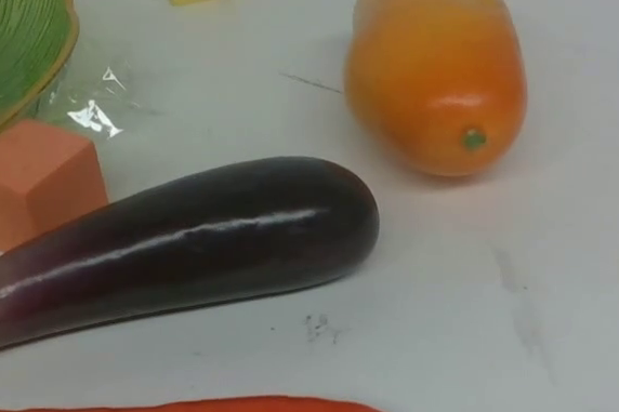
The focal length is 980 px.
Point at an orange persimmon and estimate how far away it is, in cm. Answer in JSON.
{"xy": [433, 63], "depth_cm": 33.6}
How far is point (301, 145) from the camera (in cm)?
39.8
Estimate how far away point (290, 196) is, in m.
0.314
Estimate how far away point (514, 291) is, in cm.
32.7
